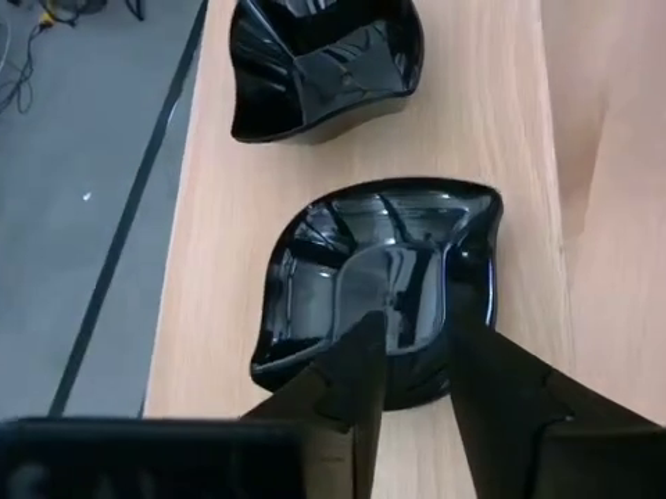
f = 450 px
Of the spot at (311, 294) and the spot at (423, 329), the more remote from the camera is the spot at (311, 294).
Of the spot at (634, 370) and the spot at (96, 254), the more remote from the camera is the spot at (96, 254).
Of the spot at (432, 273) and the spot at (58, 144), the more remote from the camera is the spot at (58, 144).
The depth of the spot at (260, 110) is 21.2 centimetres.
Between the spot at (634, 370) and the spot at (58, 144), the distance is 260.6 centimetres.
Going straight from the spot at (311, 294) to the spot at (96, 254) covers 201.9 centimetres.
